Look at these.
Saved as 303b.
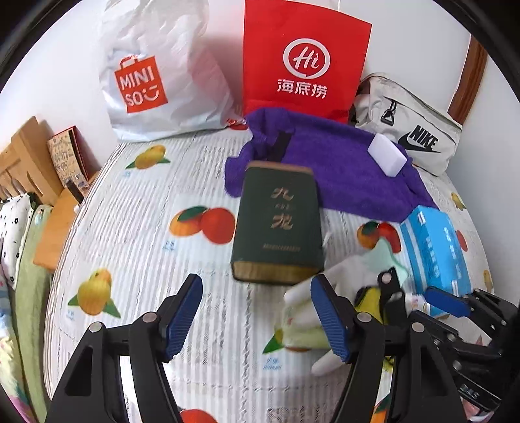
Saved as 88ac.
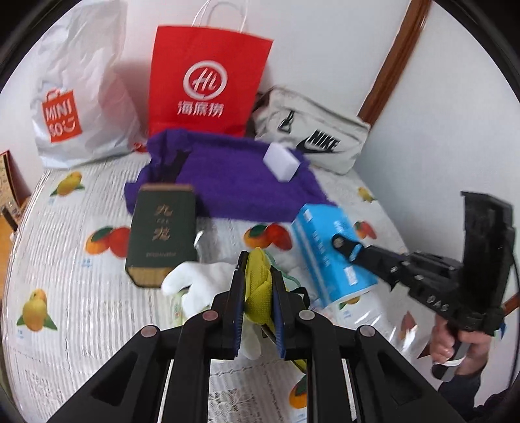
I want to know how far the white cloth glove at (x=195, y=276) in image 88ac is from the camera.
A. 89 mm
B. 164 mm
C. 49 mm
B. 164 mm
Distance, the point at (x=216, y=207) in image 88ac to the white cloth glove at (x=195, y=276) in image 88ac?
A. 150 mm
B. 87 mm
A. 150 mm
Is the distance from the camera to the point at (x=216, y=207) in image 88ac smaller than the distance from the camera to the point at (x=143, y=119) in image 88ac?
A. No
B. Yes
B. Yes
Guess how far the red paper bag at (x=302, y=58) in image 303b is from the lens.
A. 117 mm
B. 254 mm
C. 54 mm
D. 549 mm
B. 254 mm
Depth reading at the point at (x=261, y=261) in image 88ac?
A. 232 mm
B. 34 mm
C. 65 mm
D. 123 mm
D. 123 mm
